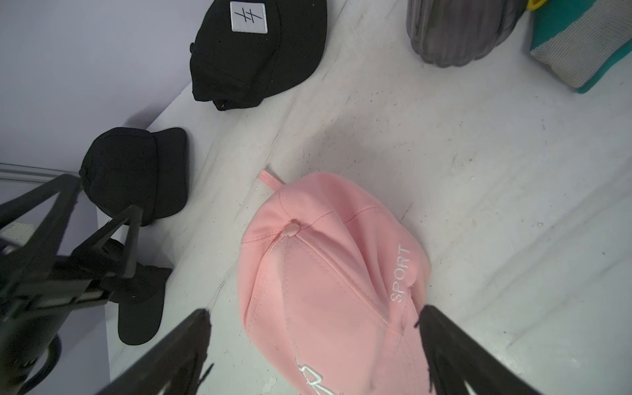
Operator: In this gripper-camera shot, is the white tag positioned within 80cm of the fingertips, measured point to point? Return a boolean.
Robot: True
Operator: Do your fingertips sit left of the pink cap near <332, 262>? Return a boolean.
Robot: True
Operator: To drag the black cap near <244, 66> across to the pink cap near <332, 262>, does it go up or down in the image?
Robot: down
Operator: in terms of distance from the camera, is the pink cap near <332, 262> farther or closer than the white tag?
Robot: closer
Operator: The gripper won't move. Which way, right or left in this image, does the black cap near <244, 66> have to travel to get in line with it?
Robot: right
